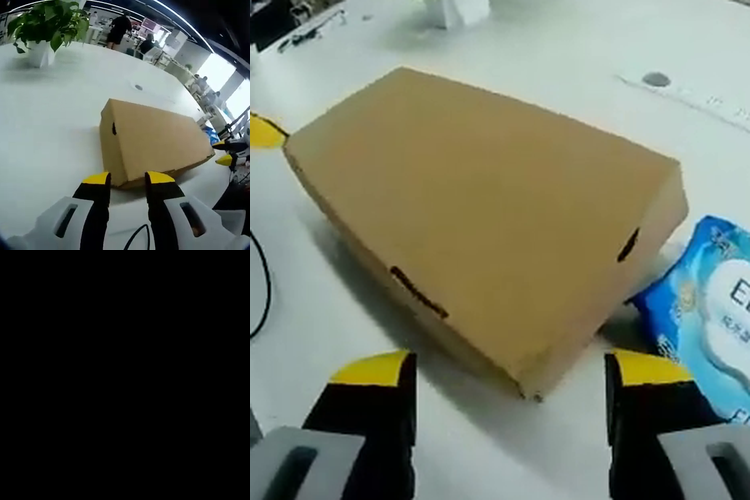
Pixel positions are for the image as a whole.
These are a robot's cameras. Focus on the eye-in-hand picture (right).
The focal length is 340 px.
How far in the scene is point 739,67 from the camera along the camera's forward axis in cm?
36.5

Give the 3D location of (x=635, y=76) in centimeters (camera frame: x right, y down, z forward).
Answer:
(18.3, -22.9, 38.2)

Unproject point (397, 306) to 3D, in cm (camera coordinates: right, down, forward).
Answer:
(-8.3, 4.8, 26.6)

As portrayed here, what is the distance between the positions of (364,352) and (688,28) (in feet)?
2.30

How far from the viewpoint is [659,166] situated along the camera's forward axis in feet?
0.55

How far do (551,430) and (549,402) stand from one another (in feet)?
0.06

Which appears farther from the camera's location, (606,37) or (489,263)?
(606,37)

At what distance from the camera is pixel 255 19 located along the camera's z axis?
1668mm

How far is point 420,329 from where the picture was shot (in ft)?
0.83

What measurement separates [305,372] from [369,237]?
0.17 metres

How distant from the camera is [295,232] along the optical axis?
339mm

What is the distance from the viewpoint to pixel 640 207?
15.4cm

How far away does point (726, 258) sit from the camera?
0.19 m

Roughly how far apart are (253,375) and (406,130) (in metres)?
0.28

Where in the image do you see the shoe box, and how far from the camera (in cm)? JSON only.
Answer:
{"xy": [485, 214], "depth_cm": 17.1}

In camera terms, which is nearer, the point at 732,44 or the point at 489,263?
the point at 489,263

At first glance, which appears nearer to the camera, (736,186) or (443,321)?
(443,321)

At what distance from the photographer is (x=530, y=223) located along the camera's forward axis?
161 mm
